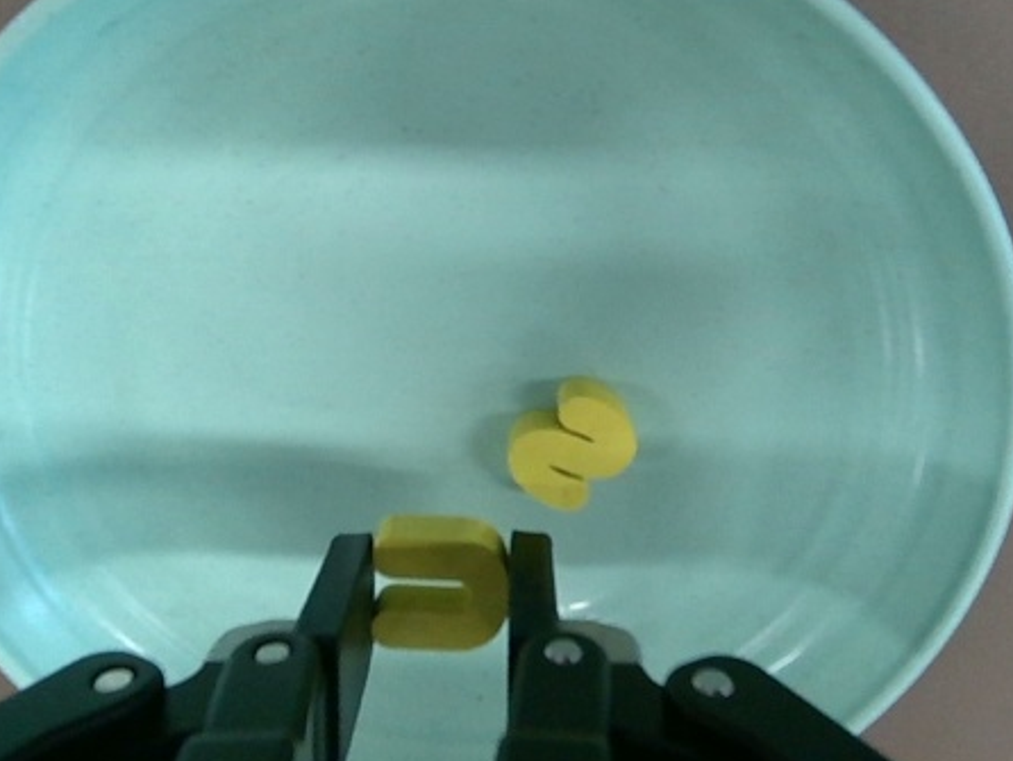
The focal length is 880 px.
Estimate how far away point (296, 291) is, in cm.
16.5
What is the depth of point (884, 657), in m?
0.17
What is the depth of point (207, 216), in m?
0.16
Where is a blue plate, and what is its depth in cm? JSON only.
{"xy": [378, 151], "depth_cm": 15.5}
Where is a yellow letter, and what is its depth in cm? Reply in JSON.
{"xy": [455, 616], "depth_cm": 14.8}
